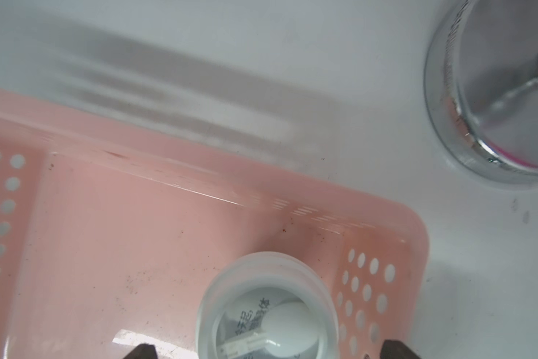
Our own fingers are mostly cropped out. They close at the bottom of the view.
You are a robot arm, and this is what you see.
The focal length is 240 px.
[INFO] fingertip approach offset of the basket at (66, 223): 10.0cm.
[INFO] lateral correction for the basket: 14.7cm left.
